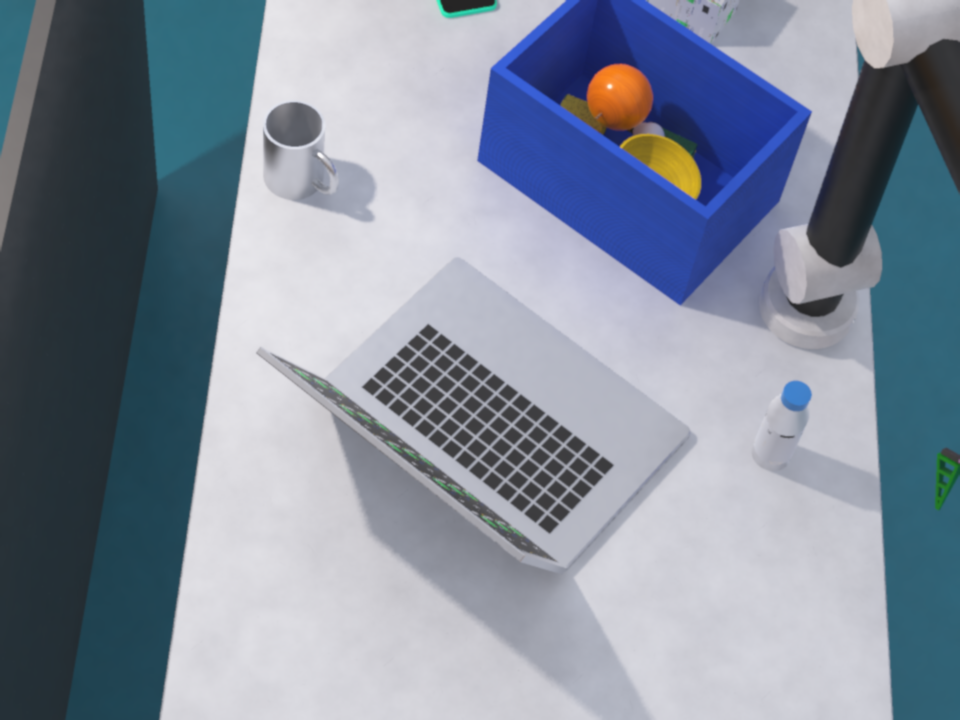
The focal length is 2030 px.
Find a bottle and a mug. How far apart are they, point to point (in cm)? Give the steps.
Bottle: at (782, 427), depth ~ 213.0 cm
Mug: at (296, 151), depth ~ 226.0 cm
Gap in the image plane ~ 60.3 cm
Depth gap = 226.0 - 213.0 = 13.0 cm
Distance = sqrt(gap in the image plane**2 + depth gap**2) = sqrt(60.3**2 + 13.0**2) = 61.7 cm
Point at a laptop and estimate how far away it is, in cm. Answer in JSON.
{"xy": [499, 416], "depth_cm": 219.8}
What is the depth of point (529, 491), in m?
2.152
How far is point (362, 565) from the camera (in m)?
2.104
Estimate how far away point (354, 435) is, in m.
2.183
